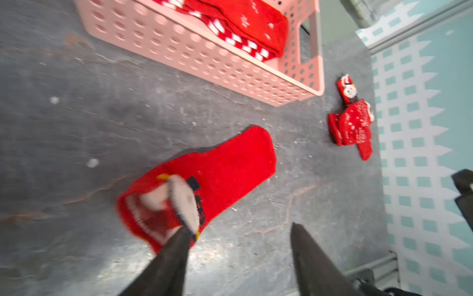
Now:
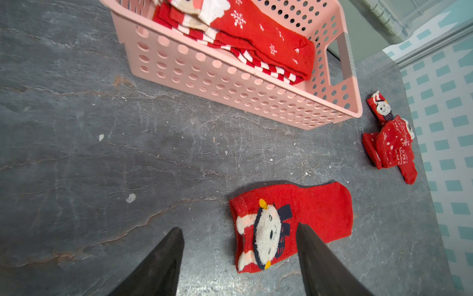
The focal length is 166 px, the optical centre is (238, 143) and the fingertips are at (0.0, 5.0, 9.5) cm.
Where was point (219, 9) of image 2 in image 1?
out of view
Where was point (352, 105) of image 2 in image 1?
[315, 83]
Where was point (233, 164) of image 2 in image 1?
[201, 135]
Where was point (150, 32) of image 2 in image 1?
out of view
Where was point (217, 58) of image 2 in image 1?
[178, 22]
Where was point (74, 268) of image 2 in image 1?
[33, 226]
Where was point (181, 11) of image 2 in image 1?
out of view
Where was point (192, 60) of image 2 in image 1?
[152, 22]
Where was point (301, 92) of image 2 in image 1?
[266, 67]
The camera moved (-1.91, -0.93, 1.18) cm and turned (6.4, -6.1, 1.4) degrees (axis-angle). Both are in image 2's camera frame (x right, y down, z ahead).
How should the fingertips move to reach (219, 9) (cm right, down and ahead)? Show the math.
Same point in image 1: out of view, so can't triangulate
Depth ~ 20.3 cm
Right of the camera ~ -2.3 cm
Down from the camera ~ -15.4 cm
Offset = (right, down, depth) - fingertips = (-2.3, -15.4, 20.3) - (0.0, 5.0, 9.5) = (-2.3, -20.4, 10.8) cm
Between the fingers? no
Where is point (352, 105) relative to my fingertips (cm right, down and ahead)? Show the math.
Same point in image 1: (315, 83)
Lens distortion: small
Corrected for the turn = (315, 83) rotated by (-6.4, 6.1, -1.4) degrees = (333, 98)
Parallax in x = 333 - 352 = -19 px
Pixels from centre = 333 - 238 = 95 px
Depth = (focal length * move right - pixels from centre * move ahead) / parallax = (166 * (-1.91) - 95 * 1.18) / (-19) = (-317.06 - 112.1) / (-19) = -429.16 / (-19) = 22.6 cm
Right of the camera ~ 15.5 cm
Down from the camera ~ -4.9 cm
Offset = (right, down, depth) - fingertips = (15.5, -4.9, 22.6) - (0.0, 5.0, 9.5) = (15.5, -9.9, 13.1) cm
Between the fingers? no
